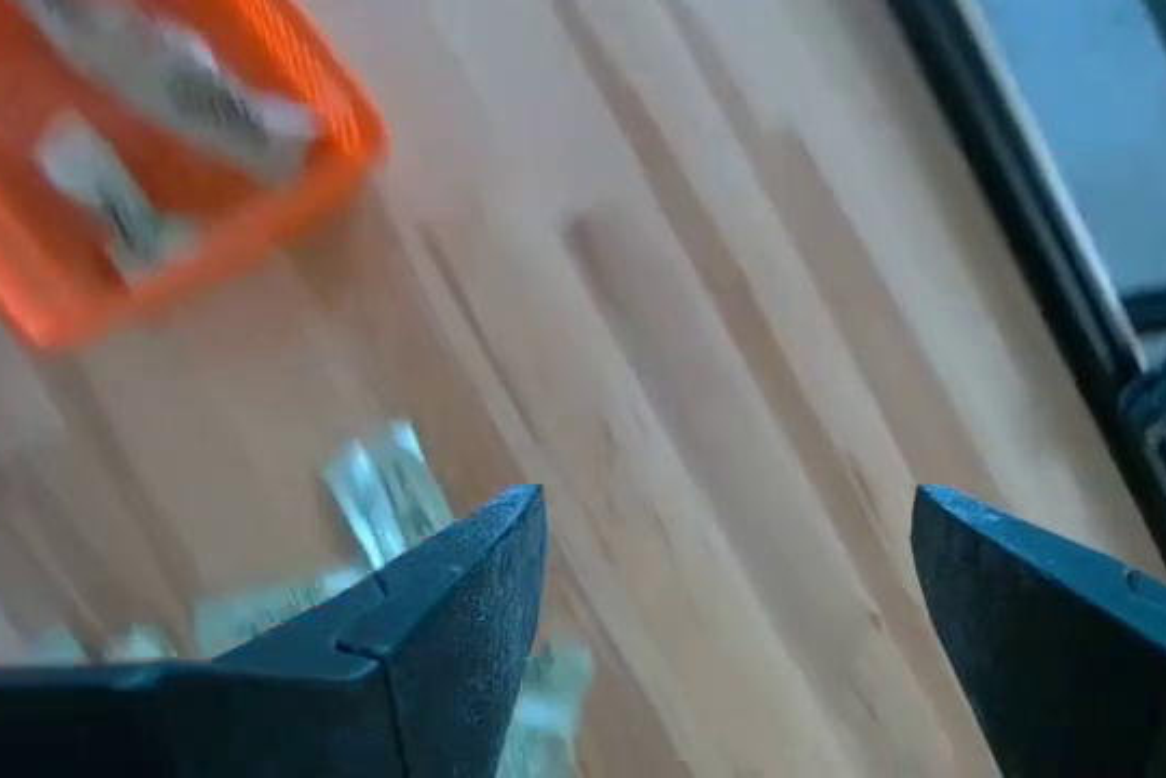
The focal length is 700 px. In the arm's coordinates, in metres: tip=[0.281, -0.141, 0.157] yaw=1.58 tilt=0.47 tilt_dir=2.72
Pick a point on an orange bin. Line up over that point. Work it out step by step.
Orange bin: at (44, 273)
Going straight down, the gripper lands at: (609, 467)
Error right in the picture ~ -0.171 m
Error up in the picture ~ 0.060 m
Picture right, in the arm's axes = (cos(yaw), sin(yaw)) = (cos(1.58), sin(1.58)) = (-0.009, 1.000)
Picture up, in the arm's axes = (-sin(yaw), cos(yaw)) = (-1.000, -0.009)
Move = error right * picture right + error up * picture up = -0.171 * (-0.009, 1.000) + 0.060 * (-1.000, -0.009) = (-0.058, -0.172) m
Target = tip + move = (0.281, -0.141) + (-0.058, -0.172) = (0.223, -0.313) m
Distance to move = sqrt((-0.058)**2 + (-0.172)**2) = 0.182 m
Lined up before the move (within 0.02 m)? 0.182 >= 0.02, so no
